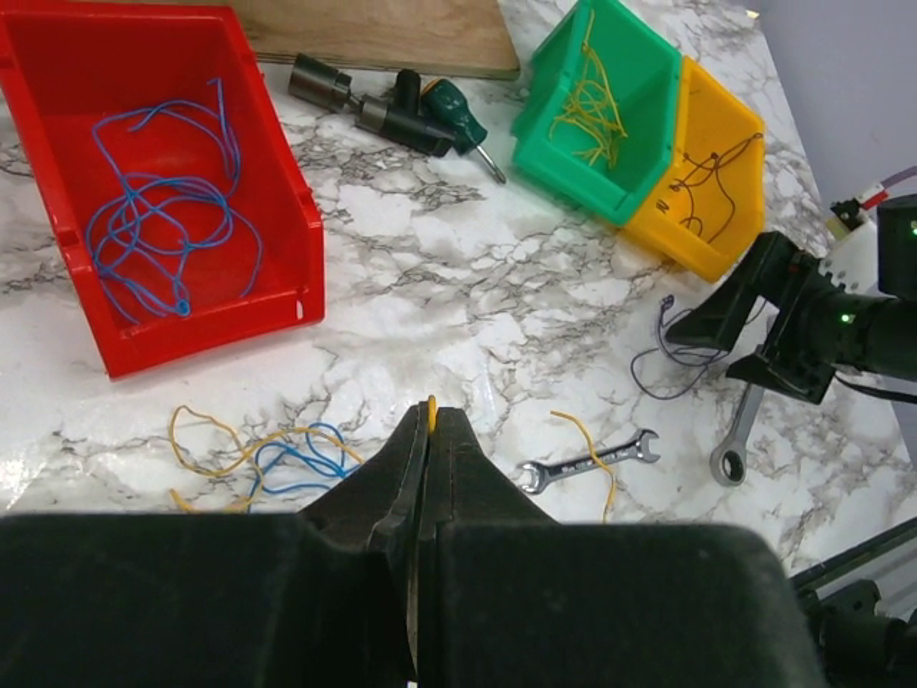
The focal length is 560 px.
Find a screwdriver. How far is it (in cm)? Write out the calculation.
Position in the image: (444, 101)
Endpoints: (430, 83), (503, 182)
Apparent span = √((503 − 430)² + (182 − 83)²) = 123 px
Actual span ≈ 9.8 cm
Distance = focal length × actual span / apparent span = 560 × 9.8 / 123 = 44.6 cm
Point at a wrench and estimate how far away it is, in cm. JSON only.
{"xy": [542, 473], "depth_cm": 42.1}
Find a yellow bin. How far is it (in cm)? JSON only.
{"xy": [702, 215], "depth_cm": 56.5}
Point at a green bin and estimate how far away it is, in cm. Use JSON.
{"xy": [641, 63], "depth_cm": 53.4}
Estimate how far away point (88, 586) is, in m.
0.030
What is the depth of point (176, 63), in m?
0.326
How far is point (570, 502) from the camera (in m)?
0.431
